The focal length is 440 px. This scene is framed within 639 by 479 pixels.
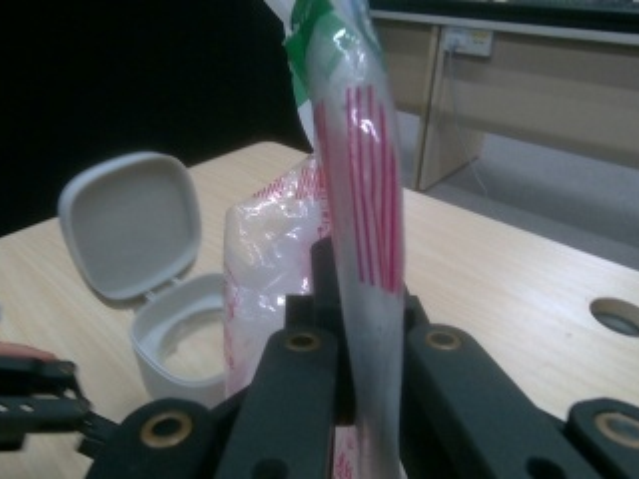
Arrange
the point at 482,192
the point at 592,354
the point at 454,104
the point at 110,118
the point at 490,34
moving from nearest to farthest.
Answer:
the point at 592,354
the point at 110,118
the point at 490,34
the point at 454,104
the point at 482,192

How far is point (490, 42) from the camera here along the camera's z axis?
1.480m

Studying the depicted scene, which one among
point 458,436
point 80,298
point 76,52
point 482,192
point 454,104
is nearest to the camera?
point 458,436

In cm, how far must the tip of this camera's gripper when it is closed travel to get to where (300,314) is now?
2.9

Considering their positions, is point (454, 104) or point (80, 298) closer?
point (80, 298)

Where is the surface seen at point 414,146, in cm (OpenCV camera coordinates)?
(40.9, -40.2, 189.7)

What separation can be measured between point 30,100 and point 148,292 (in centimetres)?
54.6

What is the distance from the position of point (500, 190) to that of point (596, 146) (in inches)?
20.59

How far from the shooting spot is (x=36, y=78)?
615 millimetres

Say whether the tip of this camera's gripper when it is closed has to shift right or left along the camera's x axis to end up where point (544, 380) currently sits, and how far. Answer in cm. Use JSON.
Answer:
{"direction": "right", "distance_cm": 16.2}

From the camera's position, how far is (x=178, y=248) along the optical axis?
0.264m

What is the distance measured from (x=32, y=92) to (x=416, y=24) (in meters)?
1.382

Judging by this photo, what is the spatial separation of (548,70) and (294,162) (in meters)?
1.192

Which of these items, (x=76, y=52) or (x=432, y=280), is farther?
(x=76, y=52)

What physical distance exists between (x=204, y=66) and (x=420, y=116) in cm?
112.8

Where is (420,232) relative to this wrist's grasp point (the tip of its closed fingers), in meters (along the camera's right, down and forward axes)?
(0.108, -0.014, 0.381)

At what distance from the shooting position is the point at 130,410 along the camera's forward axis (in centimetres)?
30.2

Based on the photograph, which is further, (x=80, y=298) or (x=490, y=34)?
(x=490, y=34)

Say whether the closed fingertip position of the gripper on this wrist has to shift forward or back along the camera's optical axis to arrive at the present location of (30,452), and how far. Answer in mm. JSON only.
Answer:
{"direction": "forward", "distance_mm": 162}

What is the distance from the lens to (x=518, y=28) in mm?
1408

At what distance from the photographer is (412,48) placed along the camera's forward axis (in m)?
1.657

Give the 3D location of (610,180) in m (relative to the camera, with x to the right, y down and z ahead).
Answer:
(1.330, -0.270, 2.023)

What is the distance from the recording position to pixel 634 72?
4.250 feet

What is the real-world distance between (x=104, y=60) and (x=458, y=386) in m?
0.783

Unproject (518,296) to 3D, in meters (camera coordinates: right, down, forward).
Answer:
(0.183, 0.053, 0.406)

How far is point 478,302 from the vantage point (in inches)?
15.69

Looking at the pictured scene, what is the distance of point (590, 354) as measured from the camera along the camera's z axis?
0.349 meters
